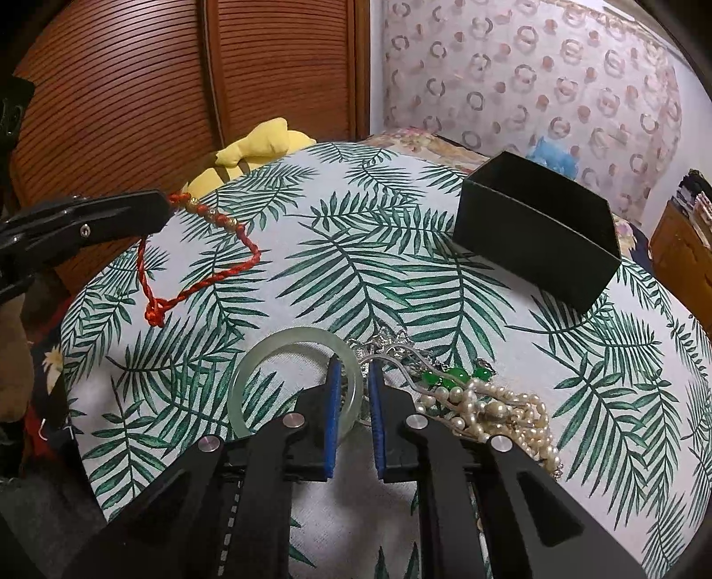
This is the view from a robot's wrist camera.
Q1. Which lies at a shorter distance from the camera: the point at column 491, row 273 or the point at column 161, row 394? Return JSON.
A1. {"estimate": "point at column 161, row 394"}

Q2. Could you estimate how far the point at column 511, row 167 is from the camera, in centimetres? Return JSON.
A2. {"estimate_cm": 22.8}

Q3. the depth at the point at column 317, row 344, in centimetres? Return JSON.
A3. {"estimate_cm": 15.3}

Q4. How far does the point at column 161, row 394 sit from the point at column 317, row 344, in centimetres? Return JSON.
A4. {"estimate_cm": 10.5}

